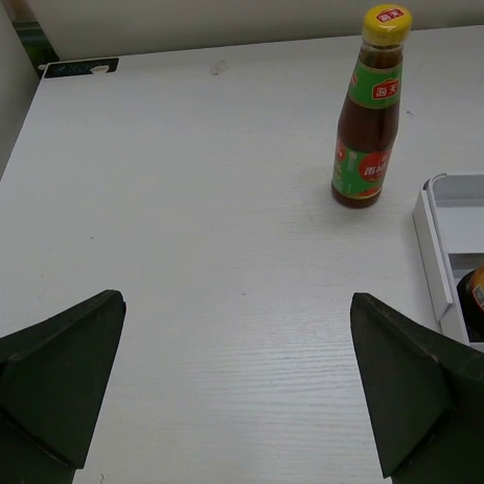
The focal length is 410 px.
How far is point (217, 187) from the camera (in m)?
0.463
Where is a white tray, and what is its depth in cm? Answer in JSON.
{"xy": [462, 213], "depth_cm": 40.5}
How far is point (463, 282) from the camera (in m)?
0.336
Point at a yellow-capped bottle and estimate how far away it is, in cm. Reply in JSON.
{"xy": [369, 114], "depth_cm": 33.2}
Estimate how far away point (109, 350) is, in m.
0.138
